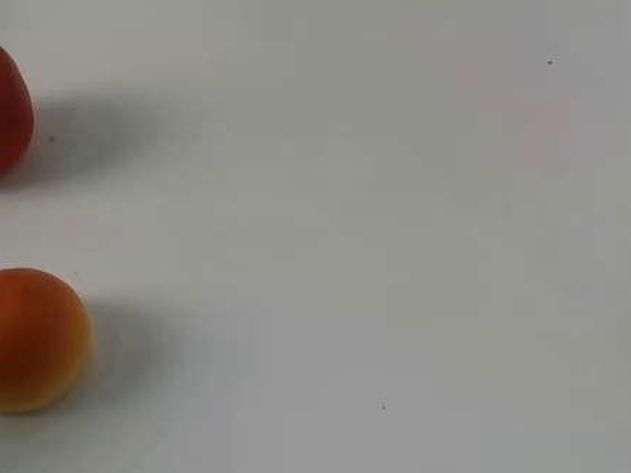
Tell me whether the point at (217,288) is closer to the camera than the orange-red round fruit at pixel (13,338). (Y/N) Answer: N.
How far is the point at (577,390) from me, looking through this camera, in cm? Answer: About 42.0 centimetres.
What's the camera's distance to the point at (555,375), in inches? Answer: About 16.7 inches.
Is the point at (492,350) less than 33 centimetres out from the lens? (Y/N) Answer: N.
